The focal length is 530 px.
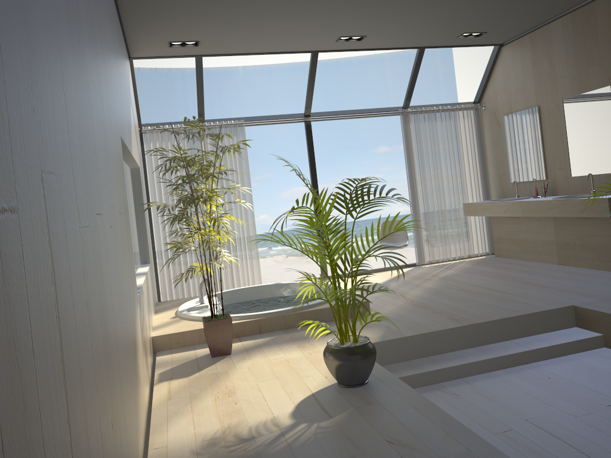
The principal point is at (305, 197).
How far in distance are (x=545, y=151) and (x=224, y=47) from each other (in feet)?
12.7

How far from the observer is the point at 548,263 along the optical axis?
614 centimetres

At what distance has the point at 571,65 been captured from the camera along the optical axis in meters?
5.68

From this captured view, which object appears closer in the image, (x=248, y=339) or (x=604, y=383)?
(x=604, y=383)

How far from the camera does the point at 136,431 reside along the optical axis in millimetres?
2222

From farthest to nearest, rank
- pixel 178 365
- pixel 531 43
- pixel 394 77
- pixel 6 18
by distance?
pixel 394 77 → pixel 531 43 → pixel 178 365 → pixel 6 18

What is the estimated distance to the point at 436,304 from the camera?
4.70 metres

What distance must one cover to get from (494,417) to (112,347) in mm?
2187

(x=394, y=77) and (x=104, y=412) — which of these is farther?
(x=394, y=77)

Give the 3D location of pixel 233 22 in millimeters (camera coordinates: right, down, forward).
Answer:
(-663, -1615, 4873)

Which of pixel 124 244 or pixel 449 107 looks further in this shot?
pixel 449 107

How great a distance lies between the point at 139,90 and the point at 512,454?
1521cm

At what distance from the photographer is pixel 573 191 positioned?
5837 mm

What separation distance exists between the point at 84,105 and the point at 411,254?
16.2 metres

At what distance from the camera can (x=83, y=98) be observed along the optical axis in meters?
1.71

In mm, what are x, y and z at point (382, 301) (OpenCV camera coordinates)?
(737, 1002, 5080)

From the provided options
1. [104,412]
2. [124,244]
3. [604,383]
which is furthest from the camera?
[604,383]

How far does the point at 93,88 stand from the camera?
2.05 m

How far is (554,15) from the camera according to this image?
5753 mm

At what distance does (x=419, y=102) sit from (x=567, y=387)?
14774 mm

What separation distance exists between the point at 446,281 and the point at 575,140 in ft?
6.84

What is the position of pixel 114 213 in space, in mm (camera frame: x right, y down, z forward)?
(-832, 69, 2298)

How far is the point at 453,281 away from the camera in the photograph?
18.6 ft
